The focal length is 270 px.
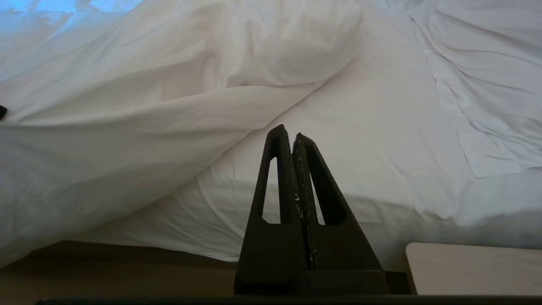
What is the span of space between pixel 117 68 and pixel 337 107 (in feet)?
1.334

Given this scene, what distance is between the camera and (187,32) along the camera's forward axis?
19.59 inches

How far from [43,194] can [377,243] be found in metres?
0.544

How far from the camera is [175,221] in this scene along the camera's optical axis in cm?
51.3

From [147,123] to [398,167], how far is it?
0.409 meters

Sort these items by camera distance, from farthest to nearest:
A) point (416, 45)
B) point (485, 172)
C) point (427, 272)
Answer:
point (416, 45)
point (485, 172)
point (427, 272)

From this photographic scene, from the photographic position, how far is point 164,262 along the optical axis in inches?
26.53

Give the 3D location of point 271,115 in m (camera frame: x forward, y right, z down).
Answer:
(0.490, 0.000, -0.068)

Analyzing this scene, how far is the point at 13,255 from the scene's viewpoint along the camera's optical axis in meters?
0.443

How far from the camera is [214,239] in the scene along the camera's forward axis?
0.535 metres

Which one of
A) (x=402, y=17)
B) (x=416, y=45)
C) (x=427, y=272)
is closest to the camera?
(x=427, y=272)

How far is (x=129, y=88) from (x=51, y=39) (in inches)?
17.97

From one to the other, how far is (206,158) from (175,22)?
0.262 metres

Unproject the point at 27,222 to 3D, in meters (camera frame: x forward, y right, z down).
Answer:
(0.414, -0.374, 0.106)

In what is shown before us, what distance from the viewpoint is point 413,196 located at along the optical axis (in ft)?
1.431

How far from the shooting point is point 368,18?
893 millimetres

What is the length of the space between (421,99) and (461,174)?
0.189 meters

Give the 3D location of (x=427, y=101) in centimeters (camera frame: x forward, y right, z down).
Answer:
(56.3, 32.5, -10.7)

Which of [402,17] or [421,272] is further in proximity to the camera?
[402,17]

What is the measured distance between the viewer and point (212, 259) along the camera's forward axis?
0.620 meters

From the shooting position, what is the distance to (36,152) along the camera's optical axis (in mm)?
398

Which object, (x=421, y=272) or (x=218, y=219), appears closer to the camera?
(x=421, y=272)

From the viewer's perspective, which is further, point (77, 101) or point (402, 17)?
point (402, 17)
